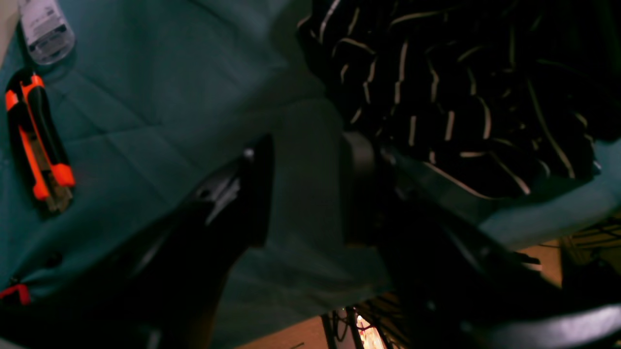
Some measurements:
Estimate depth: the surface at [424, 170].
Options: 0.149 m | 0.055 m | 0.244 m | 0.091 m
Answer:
0.244 m
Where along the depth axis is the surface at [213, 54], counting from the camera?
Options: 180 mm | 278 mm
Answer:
278 mm
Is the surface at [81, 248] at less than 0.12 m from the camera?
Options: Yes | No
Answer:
No
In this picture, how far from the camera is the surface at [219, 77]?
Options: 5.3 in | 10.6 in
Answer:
10.6 in
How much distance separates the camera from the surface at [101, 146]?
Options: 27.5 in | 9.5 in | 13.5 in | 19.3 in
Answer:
9.5 in
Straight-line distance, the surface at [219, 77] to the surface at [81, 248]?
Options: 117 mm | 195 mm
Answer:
195 mm
